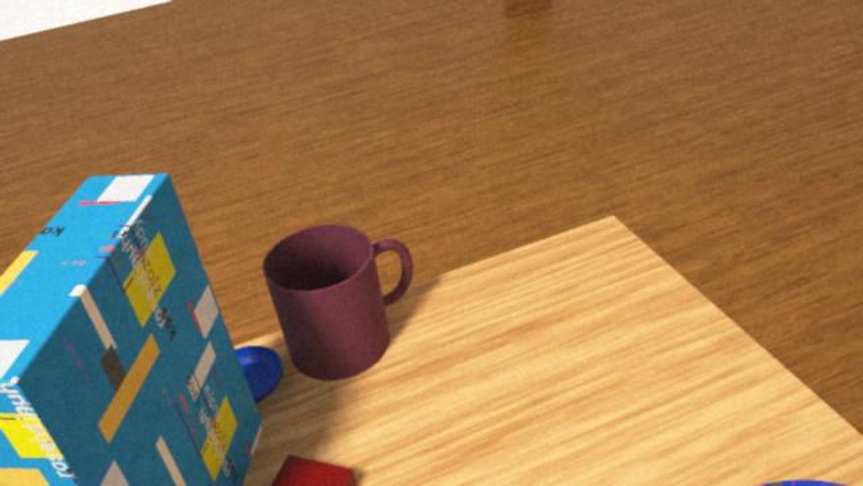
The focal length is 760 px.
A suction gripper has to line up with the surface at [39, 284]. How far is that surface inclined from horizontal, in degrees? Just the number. 0
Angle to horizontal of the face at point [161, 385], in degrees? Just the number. 90
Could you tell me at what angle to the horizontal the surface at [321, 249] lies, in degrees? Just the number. 90
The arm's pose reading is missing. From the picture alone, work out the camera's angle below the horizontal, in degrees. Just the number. 36
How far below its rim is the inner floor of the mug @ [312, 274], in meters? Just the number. 0.094
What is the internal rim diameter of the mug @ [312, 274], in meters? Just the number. 0.086
